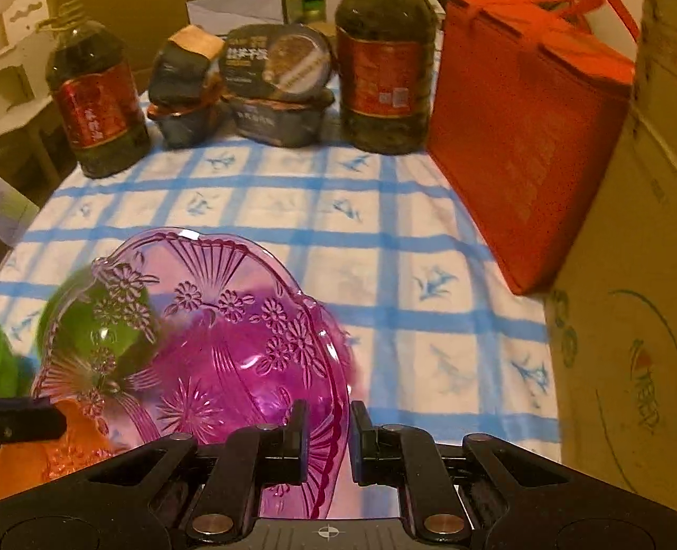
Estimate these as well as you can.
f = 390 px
**Question:** Please compare the point at 150,499 and the point at 536,39 and say which is nearer to the camera.
**Answer:** the point at 150,499

**Question:** How far into the scene is the point at 96,115, counting from the camera? (in centimetres)
**Answer:** approximately 56.1 cm

**Question:** Identify the one closer to the camera: the point at 365,272 or the point at 580,59.
**Answer:** the point at 580,59

**Question:** The point at 365,272 from the point at 580,59, distance? (in centimetres)
**Answer:** approximately 34.2 cm

**Question:** distance from camera to the point at 613,148? (in centimetres)
**Answer:** approximately 28.3 cm

**Question:** camera to the point at 558,103 distance pls
(in centimetres)
**Answer:** approximately 30.3 cm

